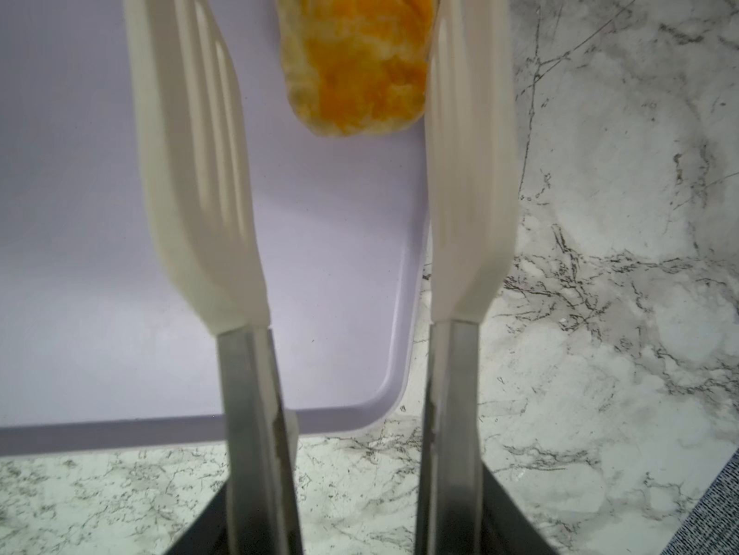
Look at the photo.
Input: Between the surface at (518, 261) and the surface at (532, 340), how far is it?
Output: 0.057 m
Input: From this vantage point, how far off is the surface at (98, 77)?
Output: 0.122 m
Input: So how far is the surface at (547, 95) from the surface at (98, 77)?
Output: 0.210 m
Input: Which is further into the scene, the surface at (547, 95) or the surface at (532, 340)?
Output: the surface at (532, 340)
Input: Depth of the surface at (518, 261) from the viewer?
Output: 0.193 m
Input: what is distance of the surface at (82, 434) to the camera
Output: 0.169 m
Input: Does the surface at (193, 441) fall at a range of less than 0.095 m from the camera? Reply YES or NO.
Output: NO
